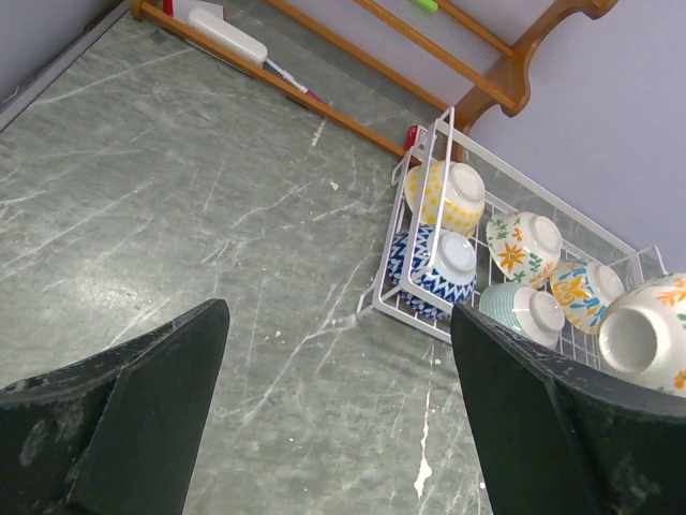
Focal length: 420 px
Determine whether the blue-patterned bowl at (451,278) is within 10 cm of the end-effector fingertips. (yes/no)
no
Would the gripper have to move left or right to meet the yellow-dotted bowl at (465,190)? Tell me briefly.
Right, as far as I can tell.
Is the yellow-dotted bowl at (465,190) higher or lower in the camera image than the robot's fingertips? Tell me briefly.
The yellow-dotted bowl at (465,190) is higher in the camera image.
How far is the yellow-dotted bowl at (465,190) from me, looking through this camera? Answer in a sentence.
It's roughly 52.3 cm from the lens.
